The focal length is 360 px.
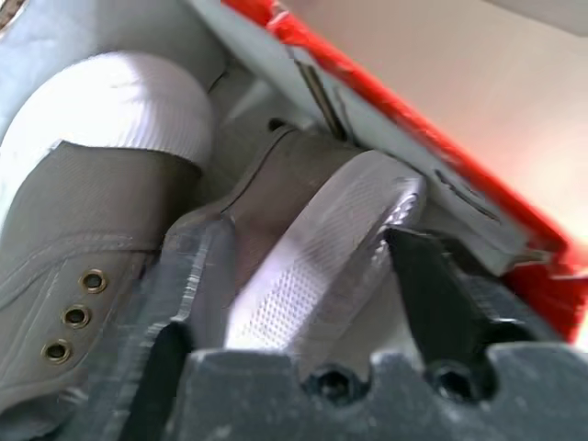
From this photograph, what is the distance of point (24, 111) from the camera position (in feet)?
0.438

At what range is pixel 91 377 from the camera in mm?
61

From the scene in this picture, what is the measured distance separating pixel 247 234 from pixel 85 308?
49 mm

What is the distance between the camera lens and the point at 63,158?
11.9 centimetres

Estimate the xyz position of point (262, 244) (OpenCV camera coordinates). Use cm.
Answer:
(-0.8, 0.8, 11.2)

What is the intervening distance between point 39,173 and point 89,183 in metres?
0.019

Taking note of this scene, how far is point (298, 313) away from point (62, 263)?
0.067 m

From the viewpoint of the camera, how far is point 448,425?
0.163ft

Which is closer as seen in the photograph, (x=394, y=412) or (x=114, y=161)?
(x=394, y=412)

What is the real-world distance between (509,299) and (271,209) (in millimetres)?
72

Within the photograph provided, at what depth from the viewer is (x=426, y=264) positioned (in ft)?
0.268

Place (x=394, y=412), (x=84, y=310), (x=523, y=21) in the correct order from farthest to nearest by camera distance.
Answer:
(x=523, y=21), (x=84, y=310), (x=394, y=412)

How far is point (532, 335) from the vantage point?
2.38 inches

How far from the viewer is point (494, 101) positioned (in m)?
0.131

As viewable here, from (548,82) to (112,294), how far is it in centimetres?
16.1

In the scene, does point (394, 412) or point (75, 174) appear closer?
point (394, 412)

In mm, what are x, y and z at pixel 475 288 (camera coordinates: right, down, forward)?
(34, 13, 67)

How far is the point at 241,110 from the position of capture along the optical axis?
0.541ft

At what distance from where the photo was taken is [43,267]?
0.100 meters

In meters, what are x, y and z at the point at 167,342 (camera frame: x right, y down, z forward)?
(-0.021, 0.021, 0.061)

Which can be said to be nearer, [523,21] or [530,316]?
[530,316]

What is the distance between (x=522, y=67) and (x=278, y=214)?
10.5cm

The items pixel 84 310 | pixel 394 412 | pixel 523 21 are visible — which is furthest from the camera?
pixel 523 21
